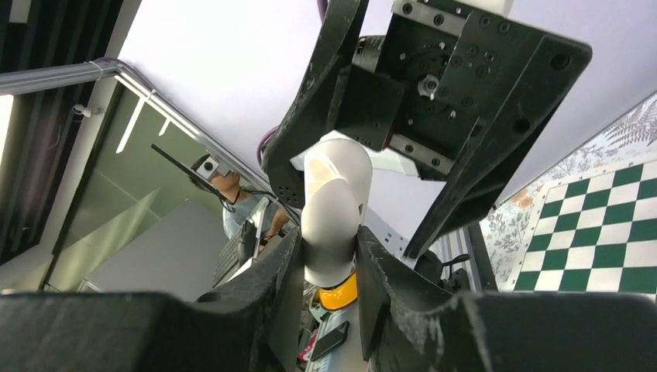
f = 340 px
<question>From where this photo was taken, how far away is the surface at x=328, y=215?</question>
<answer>About 12.0 cm</answer>
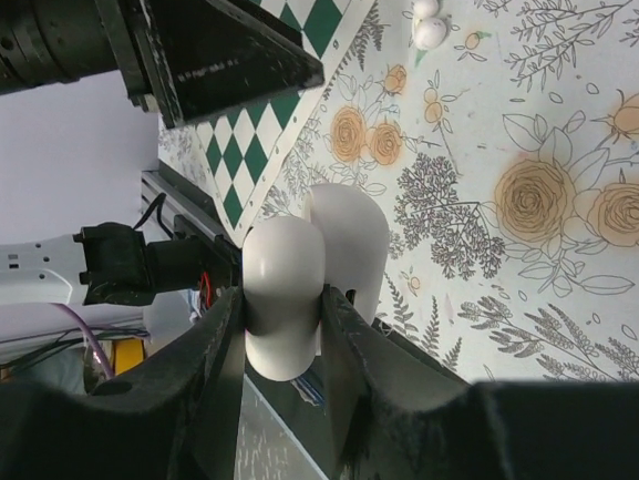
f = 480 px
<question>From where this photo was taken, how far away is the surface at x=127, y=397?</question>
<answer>About 3.8 cm</answer>
